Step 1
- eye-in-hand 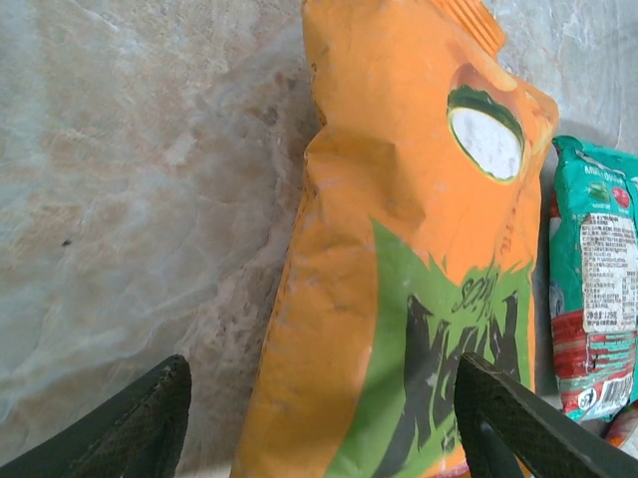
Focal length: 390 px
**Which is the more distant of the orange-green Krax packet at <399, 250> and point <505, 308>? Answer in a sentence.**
The farther one is point <505, 308>.

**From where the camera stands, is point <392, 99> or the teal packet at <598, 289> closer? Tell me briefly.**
Point <392, 99>.

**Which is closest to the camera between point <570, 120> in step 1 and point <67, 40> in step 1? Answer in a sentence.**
The nearer one is point <67, 40> in step 1.

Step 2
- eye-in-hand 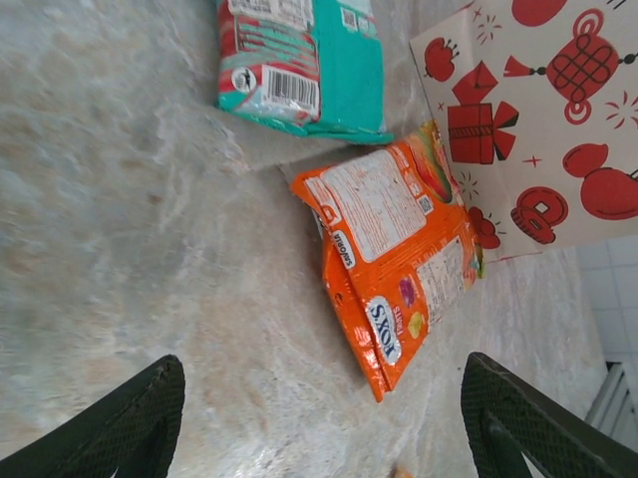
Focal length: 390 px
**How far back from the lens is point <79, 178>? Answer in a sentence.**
The depth is 6.0 in.

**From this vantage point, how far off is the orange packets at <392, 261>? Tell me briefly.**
Roughly 9.1 in from the viewpoint.

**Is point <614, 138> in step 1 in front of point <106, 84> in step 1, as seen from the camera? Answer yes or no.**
No.

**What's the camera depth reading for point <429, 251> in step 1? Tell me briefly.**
About 3.7 in from the camera.

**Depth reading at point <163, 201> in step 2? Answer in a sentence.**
I'd estimate 6.9 in.

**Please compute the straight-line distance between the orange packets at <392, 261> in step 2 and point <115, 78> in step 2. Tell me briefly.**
Around 6.6 in, point to point.

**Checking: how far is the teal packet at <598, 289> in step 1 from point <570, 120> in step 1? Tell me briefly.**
approx 4.7 in

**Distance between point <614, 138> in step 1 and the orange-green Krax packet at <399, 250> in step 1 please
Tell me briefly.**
~11.7 in

